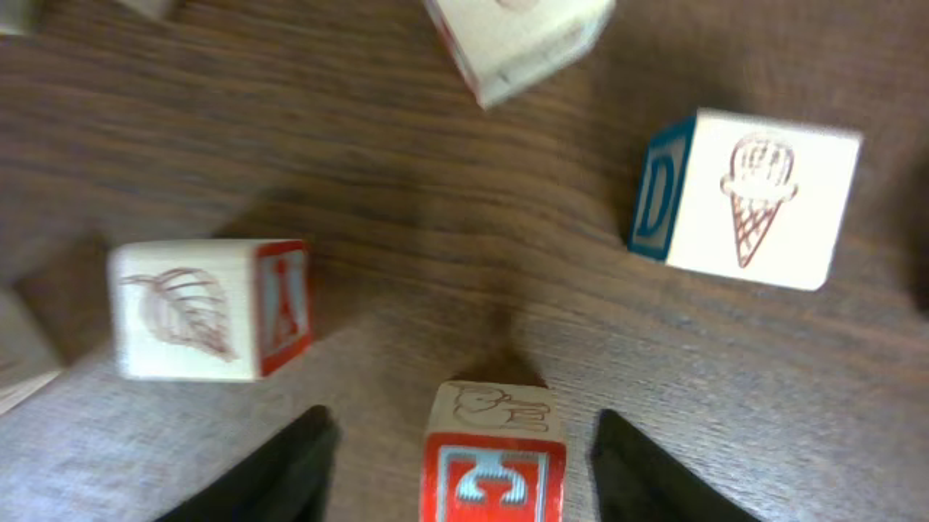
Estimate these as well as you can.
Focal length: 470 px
[request] How far should the jaws open to grab the beige cube at (x=211, y=295)? A rough figure will do.
[reply] about 30 millimetres
[request] Tell me the distance from the viewpoint to the beige cube at (x=211, y=295). A rough figure will do.
[reply] about 98 millimetres
